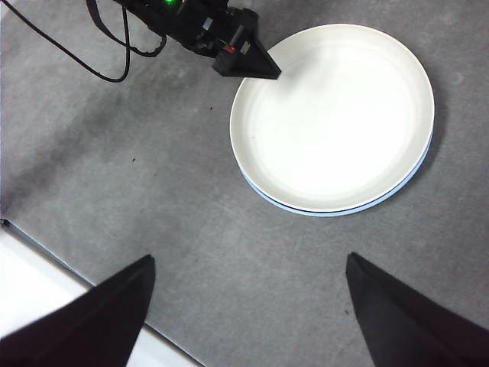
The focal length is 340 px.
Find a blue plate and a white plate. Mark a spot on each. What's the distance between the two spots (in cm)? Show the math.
Blue plate: at (269, 199), depth ≈ 35.7 cm
White plate: at (333, 115), depth ≈ 37.9 cm
Difference across the image ≈ 11.7 cm
Depth difference = 37.9 − 35.7 = 2.2 cm
Straight-line distance = √(difference across the image² + depth difference²) = √(11.7² + 2.2²) = 11.9 cm
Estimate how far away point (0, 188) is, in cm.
51.4
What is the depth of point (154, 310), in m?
0.37
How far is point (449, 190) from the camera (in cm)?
31.9
